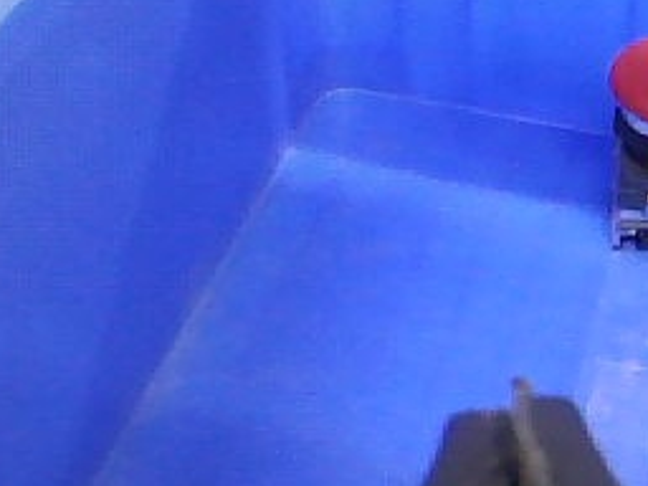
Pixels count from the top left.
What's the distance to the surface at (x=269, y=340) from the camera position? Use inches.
17.7 inches
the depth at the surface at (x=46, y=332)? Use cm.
37.1 centimeters
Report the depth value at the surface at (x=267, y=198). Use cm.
49.2 centimeters
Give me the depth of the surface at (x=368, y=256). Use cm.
47.0 centimeters
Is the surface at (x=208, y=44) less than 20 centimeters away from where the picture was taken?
no
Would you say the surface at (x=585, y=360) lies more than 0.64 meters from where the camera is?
no
